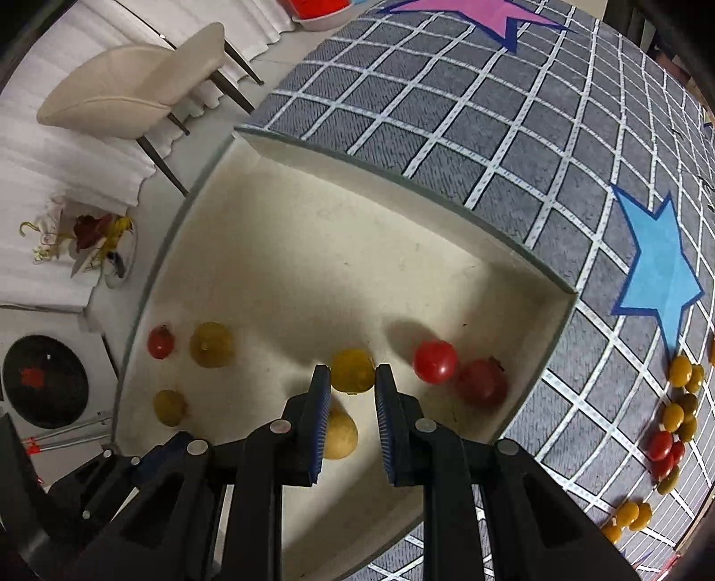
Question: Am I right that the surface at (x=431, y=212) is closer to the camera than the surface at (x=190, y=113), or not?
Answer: yes

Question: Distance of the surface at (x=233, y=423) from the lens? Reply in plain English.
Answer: 15.3 cm.

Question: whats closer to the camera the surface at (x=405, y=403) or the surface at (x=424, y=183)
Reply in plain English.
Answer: The surface at (x=405, y=403).

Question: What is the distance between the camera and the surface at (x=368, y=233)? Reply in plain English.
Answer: Somewhere near 14.3 cm.

